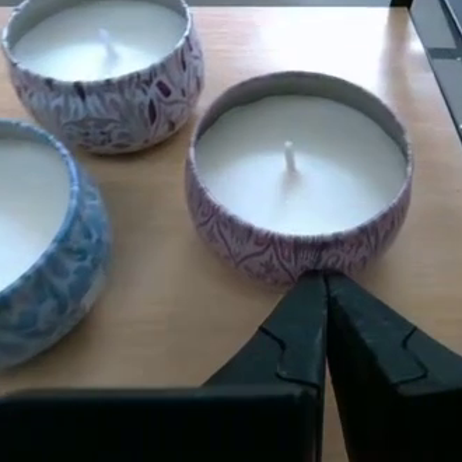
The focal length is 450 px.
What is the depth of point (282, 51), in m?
0.198
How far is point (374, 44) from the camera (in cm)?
20.3
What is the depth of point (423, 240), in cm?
14.5
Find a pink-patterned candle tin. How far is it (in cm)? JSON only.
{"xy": [98, 37], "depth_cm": 14.4}
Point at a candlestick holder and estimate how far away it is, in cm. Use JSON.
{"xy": [272, 256], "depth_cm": 10.8}
